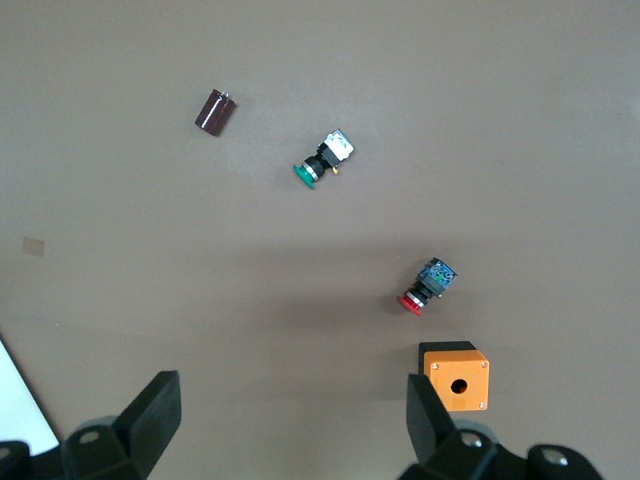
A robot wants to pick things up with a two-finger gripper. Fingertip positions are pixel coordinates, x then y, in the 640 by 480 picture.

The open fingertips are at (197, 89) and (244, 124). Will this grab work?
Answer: Yes

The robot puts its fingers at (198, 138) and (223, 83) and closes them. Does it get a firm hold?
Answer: Yes

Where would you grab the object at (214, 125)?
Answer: [[200, 104], [233, 125]]

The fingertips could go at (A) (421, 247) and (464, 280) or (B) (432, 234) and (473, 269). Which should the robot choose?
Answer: A

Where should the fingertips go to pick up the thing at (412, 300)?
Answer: [[409, 270], [443, 297]]

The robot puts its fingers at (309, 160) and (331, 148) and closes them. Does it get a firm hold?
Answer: No

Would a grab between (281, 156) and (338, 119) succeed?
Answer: No

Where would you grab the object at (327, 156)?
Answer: [[310, 143], [339, 179]]

